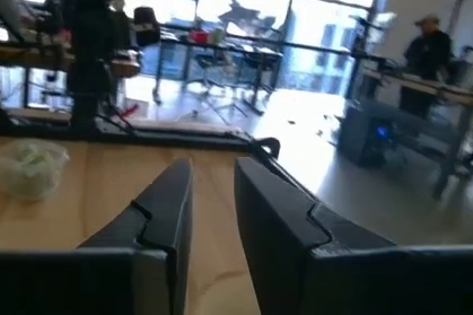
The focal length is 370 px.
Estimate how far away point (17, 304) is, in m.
0.035
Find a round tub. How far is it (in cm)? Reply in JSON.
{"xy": [31, 166], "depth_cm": 48.0}
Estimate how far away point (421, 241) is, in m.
2.139
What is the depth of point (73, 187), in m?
0.544
